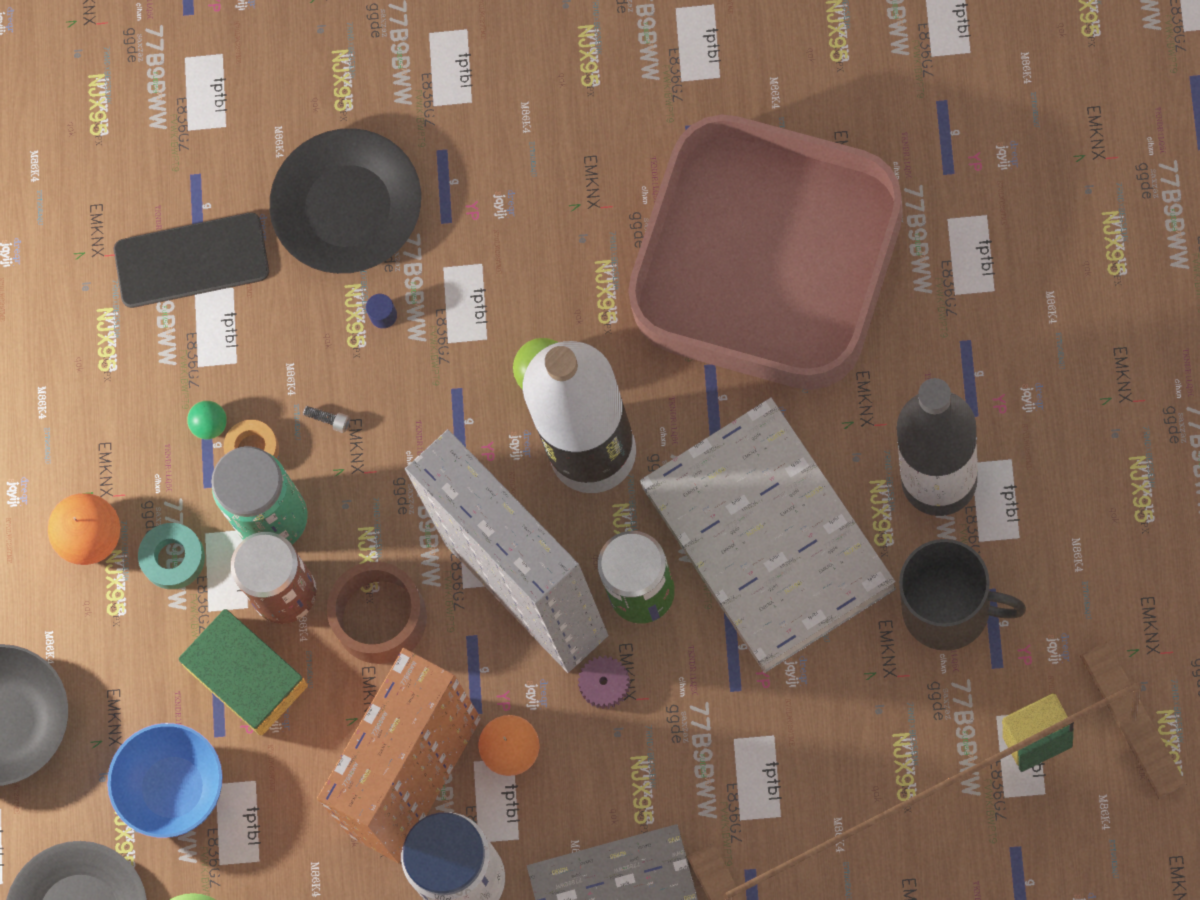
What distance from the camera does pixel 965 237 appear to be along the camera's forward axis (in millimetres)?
4069

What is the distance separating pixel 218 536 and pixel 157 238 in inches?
12.81

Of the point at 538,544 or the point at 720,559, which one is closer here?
the point at 538,544

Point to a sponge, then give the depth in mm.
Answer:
[1034, 724], 3809 mm

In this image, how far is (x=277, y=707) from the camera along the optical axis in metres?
3.972

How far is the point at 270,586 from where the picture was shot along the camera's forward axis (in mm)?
3912

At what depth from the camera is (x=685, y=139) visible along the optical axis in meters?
4.072

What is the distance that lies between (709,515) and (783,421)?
0.397 ft

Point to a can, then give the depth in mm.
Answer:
[273, 577], 3914 mm

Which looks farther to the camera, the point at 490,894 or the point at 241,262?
the point at 241,262

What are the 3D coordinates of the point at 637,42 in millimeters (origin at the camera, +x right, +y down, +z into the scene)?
(39, -423, 4160)

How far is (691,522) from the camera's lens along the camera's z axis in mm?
3982

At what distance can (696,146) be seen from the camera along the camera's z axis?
162.03 inches

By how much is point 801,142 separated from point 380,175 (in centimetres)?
43.8

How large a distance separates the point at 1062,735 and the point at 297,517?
793mm

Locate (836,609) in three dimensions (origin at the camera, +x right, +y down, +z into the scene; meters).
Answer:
(0.233, 0.157, 3.944)

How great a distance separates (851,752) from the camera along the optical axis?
3.936m

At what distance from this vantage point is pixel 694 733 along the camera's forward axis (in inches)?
155.77
